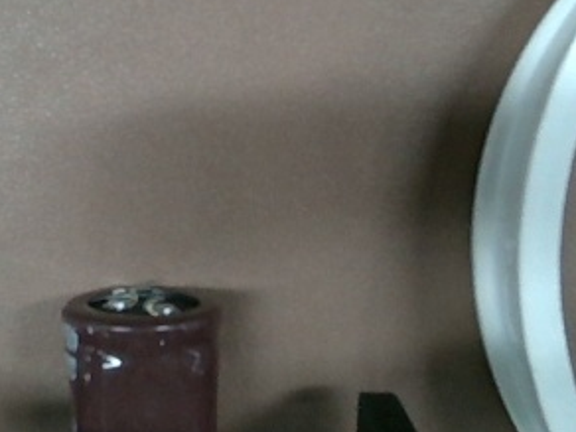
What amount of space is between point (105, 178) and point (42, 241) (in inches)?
0.73

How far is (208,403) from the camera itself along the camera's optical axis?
139 mm

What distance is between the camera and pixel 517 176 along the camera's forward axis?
0.476ft

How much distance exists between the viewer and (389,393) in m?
0.155

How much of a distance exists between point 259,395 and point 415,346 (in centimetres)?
3.4

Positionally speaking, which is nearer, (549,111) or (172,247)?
(549,111)

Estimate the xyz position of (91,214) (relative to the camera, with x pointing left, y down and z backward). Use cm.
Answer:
(4.0, 0.0, -15.5)

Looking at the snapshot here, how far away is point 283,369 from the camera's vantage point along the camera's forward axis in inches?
6.38

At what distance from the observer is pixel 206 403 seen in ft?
0.453

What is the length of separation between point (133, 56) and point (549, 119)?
7.9cm

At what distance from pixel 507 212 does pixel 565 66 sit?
2.8 centimetres

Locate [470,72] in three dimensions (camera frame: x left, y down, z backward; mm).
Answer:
(-37, -30, -159)

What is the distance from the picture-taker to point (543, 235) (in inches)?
5.47

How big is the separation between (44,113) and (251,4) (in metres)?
0.048

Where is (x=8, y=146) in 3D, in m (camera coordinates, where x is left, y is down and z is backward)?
(0.057, -0.014, -0.151)

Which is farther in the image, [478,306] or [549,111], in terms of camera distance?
[478,306]

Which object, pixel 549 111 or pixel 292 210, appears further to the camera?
pixel 292 210

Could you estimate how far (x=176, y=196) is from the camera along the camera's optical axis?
0.156 metres

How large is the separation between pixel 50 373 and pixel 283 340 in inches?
1.92

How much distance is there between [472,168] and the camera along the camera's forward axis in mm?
162

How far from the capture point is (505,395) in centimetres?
16.4
